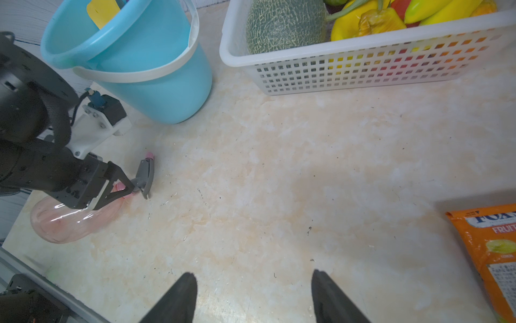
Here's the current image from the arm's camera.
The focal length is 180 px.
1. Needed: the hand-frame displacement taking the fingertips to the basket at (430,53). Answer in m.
0.191 to the right, 0.107 up, 0.168 forward
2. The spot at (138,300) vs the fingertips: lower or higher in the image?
lower
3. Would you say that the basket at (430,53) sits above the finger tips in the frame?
yes
